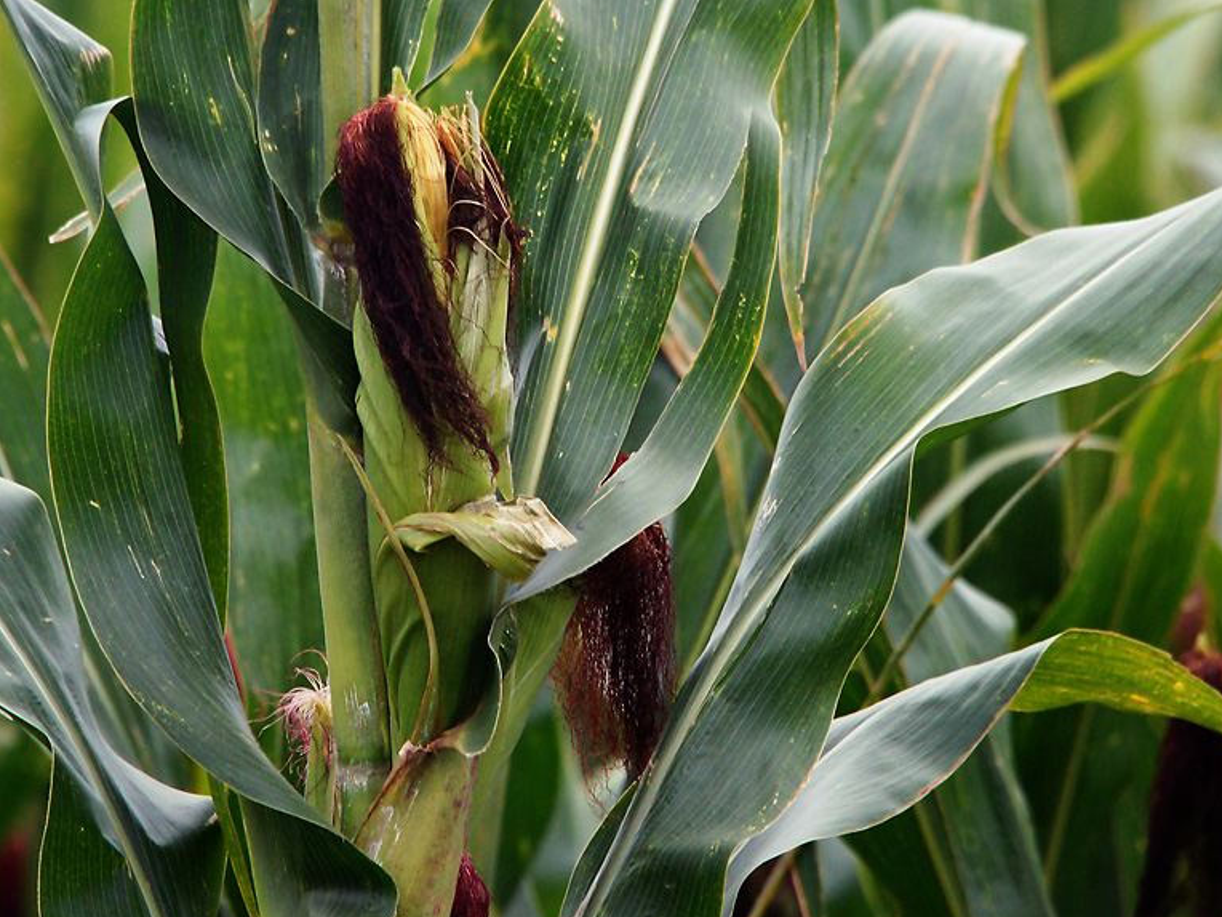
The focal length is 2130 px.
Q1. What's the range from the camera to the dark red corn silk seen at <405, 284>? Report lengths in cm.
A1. 82.7

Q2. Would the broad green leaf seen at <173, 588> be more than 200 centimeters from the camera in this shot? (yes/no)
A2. no

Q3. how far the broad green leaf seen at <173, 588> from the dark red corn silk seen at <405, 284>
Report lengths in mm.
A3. 166

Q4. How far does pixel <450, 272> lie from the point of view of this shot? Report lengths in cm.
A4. 83.6

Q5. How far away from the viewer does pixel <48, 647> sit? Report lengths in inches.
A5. 36.4

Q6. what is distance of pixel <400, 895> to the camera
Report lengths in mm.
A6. 848

